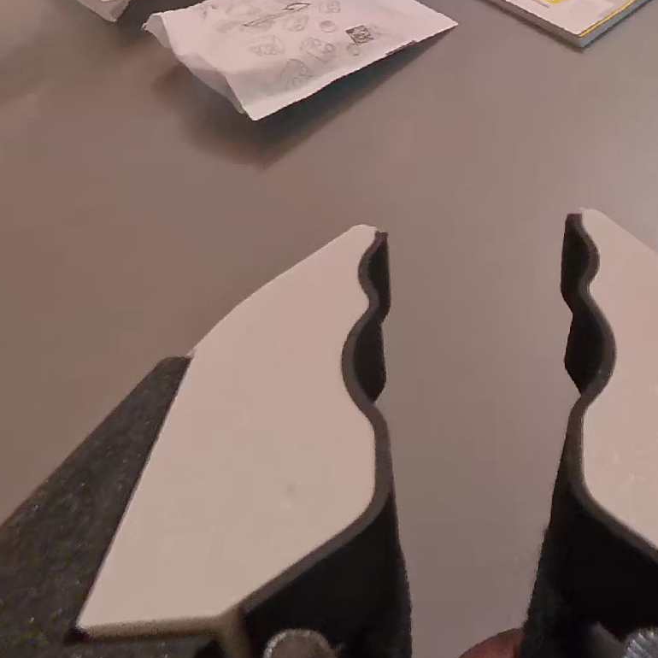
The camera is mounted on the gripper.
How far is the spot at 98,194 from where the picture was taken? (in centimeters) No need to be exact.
39
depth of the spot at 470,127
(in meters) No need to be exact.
0.31
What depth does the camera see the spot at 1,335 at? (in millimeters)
353
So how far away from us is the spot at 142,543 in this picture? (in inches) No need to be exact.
3
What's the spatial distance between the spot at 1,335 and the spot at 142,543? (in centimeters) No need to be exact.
30
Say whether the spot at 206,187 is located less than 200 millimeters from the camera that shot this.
No.
